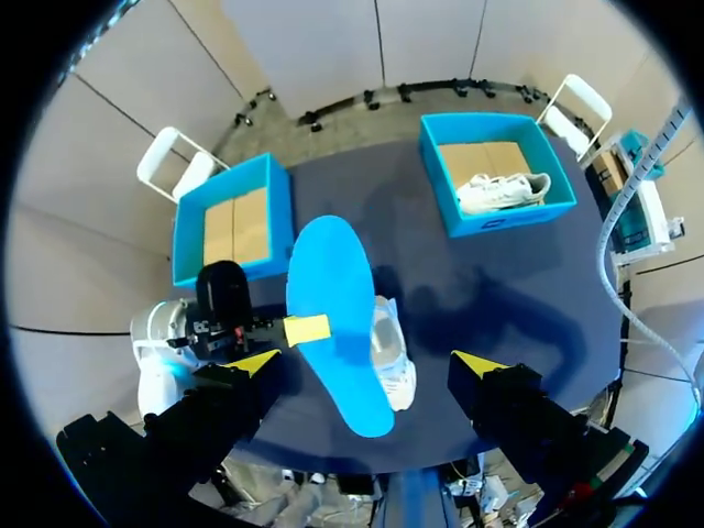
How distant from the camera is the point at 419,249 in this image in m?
0.576

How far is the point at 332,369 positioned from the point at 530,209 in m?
0.514

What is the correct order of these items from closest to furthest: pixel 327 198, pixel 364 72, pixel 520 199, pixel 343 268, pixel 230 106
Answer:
pixel 343 268
pixel 520 199
pixel 327 198
pixel 364 72
pixel 230 106

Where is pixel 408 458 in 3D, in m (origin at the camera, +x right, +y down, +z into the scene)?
(0.118, 0.534, 0.492)

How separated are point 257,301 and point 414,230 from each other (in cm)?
47.6

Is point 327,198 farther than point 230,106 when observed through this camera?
No

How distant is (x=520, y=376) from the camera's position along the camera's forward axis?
0.215 ft

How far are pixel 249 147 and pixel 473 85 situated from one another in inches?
84.96

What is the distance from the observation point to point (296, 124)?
1625 mm

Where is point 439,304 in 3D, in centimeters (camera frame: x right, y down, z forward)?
(17.9, 8.3, 55.0)

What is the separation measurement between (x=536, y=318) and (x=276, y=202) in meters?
0.759

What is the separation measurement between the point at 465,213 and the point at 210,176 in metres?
1.544

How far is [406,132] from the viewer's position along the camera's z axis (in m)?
1.488

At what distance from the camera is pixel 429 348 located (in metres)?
0.538

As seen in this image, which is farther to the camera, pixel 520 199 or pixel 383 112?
pixel 383 112

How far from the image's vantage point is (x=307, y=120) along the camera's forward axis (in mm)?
1535

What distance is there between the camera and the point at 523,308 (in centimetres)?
51.8

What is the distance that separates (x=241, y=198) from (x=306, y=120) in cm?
132.1

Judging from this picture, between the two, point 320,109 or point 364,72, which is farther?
point 320,109

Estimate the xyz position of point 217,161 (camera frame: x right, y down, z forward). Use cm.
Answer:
(-109.5, -80.0, 129.4)

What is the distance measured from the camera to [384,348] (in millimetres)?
519

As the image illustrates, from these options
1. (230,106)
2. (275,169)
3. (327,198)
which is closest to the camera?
(275,169)

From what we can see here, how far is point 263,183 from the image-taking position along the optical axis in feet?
2.071
